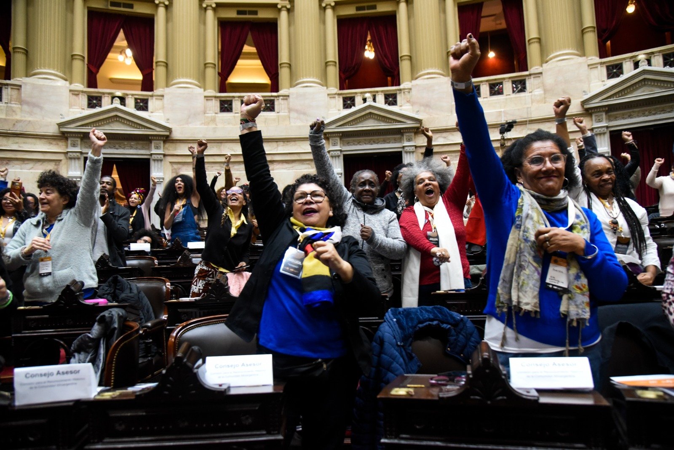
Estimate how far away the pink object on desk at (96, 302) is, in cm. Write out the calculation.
Edge pixels: (84, 301), (108, 301)
Actual span ~ 14.0 cm
Span in the image = 108 - 84 = 24 px
Focal length ~ 480 px
Distance = focal length * actual span / span in the image = 480 * 14.0 / 24 = 280.0 cm
